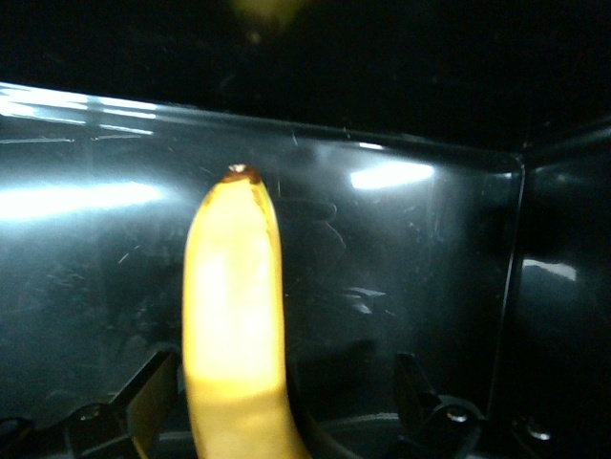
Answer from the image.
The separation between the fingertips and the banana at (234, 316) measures 5.5 centimeters.
